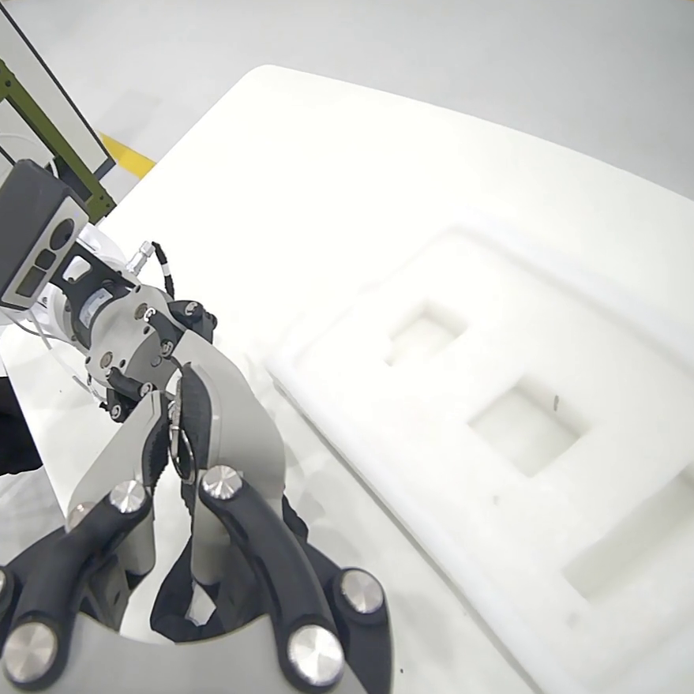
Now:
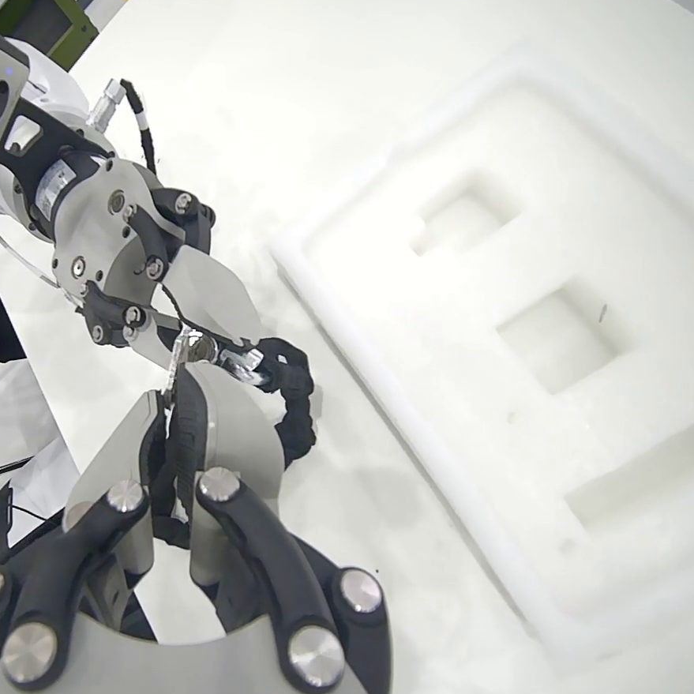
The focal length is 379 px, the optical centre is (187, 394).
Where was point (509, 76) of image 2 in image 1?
[444, 227]
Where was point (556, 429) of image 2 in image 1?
[538, 508]
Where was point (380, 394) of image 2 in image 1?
[376, 485]
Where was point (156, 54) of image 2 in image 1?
[166, 218]
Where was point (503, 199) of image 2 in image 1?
[454, 317]
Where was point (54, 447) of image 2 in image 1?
hidden
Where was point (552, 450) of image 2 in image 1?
[539, 527]
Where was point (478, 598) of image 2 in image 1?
[503, 691]
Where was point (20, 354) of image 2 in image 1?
[35, 463]
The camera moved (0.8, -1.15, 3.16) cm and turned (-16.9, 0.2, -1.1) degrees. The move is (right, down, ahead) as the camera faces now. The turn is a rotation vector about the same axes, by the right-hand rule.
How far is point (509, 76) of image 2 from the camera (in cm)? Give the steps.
Match in image 1: (444, 227)
Lens distortion: too large to triangulate
Depth ≈ 20.6 cm
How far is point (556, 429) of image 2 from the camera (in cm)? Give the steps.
Match in image 1: (538, 508)
Lens distortion: too large to triangulate
Depth ≈ 19.2 cm
